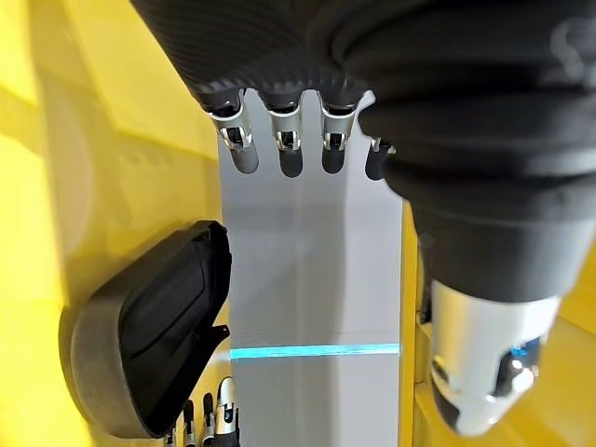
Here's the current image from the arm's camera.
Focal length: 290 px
At what distance from the camera does the spot at pixel column 247, row 130 appear? Measure in cm. Digits only.
15.2
So how far away from us is the spot at pixel column 556, row 239 in this picture? Measure in cm. Digits only.
4.4
how far between the spot at pixel column 77, row 284 and the spot at pixel column 556, row 239
Measure in cm. Digits only.
25.2
The spot at pixel column 22, row 141 is how far from the camera? Measure in cm. Digits only.
16.2
Tell me the distance between the spot at pixel column 306, row 13 and the spot at pixel column 68, row 286. Measure in cm. Digits only.
22.2
What distance is the spot at pixel column 270, row 278 from the camera at? Measure in cm. Digits only.
67.5
